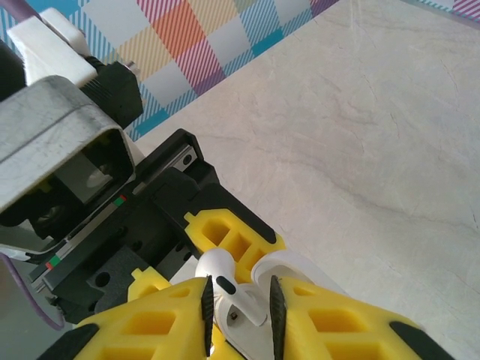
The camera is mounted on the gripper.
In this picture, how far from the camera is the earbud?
In camera coordinates, the earbud has a depth of 4.3 in.

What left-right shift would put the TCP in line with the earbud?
The sideways correction needed to align the end effector with the earbud is 0.4 in to the left.

